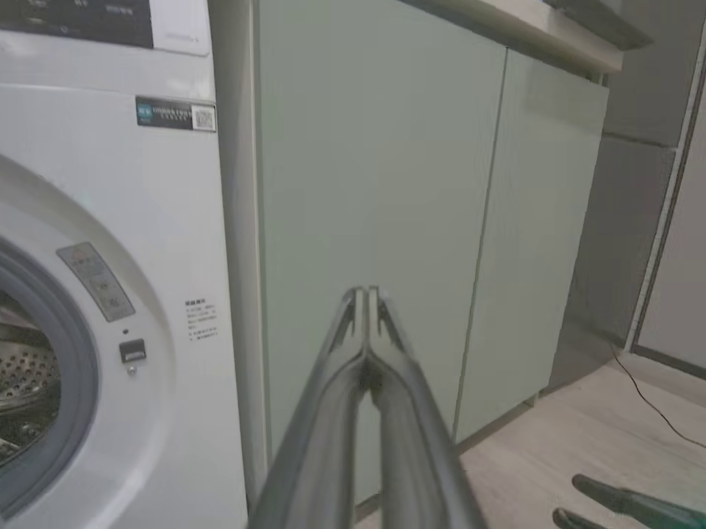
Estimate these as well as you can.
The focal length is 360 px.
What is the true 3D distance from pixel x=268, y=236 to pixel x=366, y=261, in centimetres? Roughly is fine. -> Approx. 15 centimetres.
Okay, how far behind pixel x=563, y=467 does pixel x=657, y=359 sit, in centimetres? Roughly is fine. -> Approx. 48 centimetres.
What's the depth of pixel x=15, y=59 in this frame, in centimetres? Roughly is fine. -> Approx. 25 centimetres.
